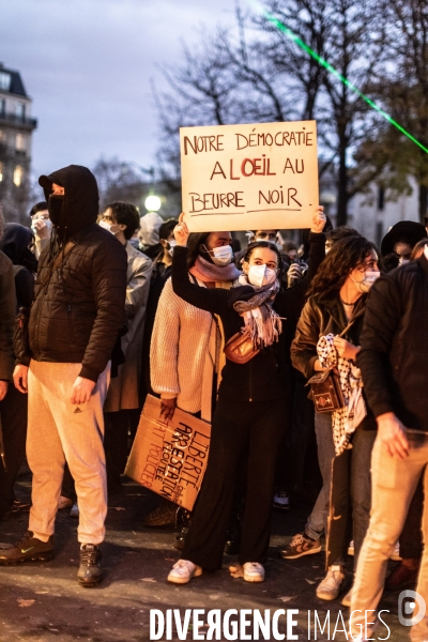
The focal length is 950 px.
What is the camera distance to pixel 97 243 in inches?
218

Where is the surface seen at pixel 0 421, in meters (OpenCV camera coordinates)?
(-1.52, 0.71, 6.78)

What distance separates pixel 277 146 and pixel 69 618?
303cm

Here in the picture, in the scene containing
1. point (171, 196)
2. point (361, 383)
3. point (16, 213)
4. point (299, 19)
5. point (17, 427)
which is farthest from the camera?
point (16, 213)

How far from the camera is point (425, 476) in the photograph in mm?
4387

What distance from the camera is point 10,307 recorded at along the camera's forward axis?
639 cm

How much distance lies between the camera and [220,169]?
5.89 metres

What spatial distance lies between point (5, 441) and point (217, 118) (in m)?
18.2

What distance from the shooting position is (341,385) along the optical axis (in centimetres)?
528

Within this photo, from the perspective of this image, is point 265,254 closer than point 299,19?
Yes

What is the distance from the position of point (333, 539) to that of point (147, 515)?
2.12m

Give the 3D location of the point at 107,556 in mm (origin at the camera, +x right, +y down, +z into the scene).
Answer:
(-677, 1500, 6051)

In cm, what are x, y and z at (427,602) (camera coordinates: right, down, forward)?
(99, 131, 441)

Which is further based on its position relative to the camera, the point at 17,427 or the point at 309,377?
the point at 17,427

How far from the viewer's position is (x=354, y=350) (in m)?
5.08

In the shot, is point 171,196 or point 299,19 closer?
point 299,19

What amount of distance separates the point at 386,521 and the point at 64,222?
8.54ft

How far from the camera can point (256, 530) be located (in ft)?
18.9

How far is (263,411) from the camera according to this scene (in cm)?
572

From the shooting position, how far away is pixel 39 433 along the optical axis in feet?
19.0

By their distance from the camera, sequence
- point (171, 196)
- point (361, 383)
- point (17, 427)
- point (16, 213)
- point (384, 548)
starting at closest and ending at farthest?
point (384, 548) < point (361, 383) < point (17, 427) < point (171, 196) < point (16, 213)

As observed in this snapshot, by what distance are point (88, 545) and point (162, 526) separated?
120cm

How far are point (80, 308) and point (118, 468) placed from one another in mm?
2548
